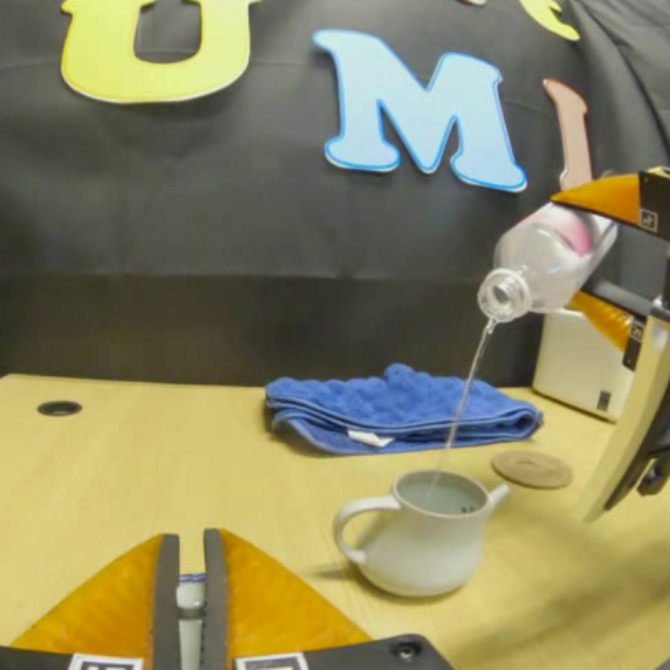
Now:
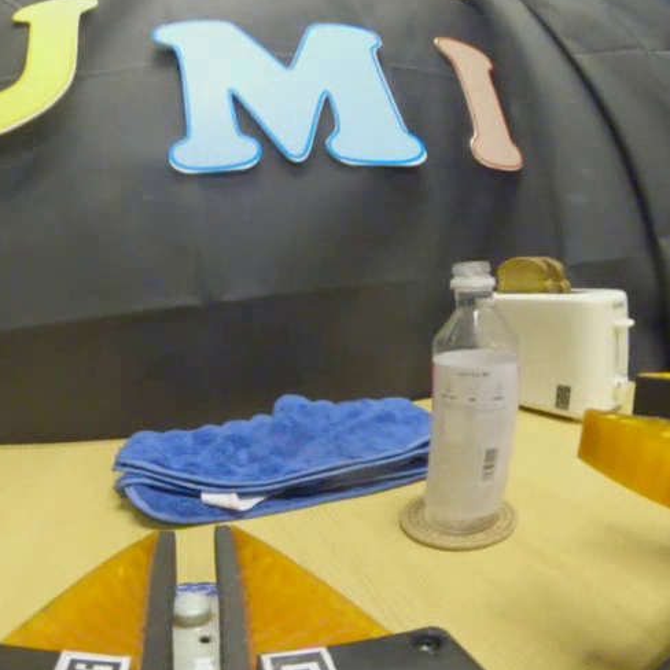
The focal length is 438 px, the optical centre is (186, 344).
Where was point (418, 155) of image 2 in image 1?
[520, 184]
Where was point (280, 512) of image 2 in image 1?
[406, 452]
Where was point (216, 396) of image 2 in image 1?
[333, 359]
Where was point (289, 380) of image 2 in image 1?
[396, 354]
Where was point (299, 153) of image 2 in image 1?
[429, 165]
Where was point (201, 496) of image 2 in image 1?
[347, 432]
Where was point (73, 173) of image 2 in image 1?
[238, 147]
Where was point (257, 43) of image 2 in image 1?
[401, 61]
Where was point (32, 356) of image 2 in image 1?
[181, 303]
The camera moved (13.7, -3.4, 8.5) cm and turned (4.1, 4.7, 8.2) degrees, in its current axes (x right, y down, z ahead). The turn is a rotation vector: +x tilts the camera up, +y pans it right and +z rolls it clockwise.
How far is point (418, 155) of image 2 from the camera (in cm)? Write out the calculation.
Match in image 1: (520, 184)
Lens distortion: too large to triangulate
Estimated depth ≈ 54.5 cm
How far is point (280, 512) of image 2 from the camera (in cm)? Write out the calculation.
Match in image 1: (406, 452)
Lens distortion: too large to triangulate
Estimated depth ≈ 34.2 cm
